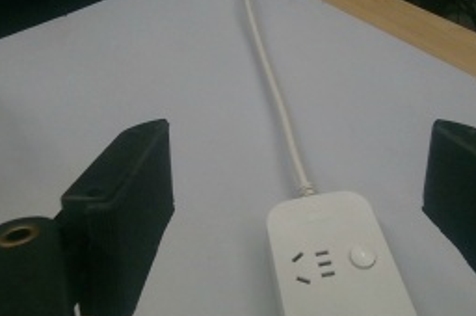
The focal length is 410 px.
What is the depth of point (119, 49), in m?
0.436
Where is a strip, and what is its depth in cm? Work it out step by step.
Position in the image: (339, 270)
Edges: (278, 285), (395, 264)
Apparent span = √((395 - 278)² + (285 - 264)²) = 119 px
Real span ≈ 6.7 cm
Distance = focal length × real span / apparent span = 410 × 6.7 / 119 = 23.1 cm
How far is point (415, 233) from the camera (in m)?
0.271
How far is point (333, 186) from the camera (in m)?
0.300
